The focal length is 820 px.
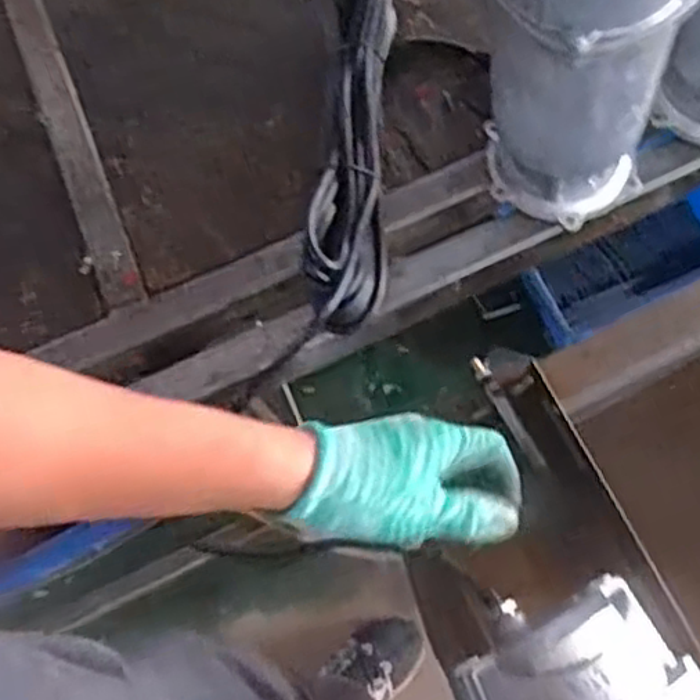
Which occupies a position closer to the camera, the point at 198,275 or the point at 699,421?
the point at 198,275

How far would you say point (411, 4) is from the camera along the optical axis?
0.800 m

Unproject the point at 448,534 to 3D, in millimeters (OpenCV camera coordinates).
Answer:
(59, 107, 481)

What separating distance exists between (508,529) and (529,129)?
28.5 cm

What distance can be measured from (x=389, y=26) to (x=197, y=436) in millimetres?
475

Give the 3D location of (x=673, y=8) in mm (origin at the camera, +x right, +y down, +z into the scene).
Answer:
(195, -207, 464)

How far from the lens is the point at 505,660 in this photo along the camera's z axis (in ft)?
1.538

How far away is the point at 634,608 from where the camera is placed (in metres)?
0.489

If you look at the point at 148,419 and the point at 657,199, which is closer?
the point at 148,419

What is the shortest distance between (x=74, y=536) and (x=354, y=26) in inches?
40.05

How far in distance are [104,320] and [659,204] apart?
0.505 m

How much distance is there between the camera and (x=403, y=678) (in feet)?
4.246

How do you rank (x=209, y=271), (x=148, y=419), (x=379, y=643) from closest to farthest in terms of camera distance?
1. (x=148, y=419)
2. (x=209, y=271)
3. (x=379, y=643)

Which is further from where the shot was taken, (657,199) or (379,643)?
(379,643)

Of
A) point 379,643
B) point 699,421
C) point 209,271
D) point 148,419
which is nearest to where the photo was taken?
point 148,419

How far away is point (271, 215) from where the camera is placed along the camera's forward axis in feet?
2.395

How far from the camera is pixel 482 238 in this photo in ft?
2.309

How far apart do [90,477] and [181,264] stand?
1.056ft

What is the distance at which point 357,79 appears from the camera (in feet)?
2.310

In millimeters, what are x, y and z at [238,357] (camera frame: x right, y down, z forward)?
(-89, 5, 688)

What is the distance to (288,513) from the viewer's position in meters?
0.468

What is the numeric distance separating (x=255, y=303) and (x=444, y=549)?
271mm

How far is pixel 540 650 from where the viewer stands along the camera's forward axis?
0.458 meters
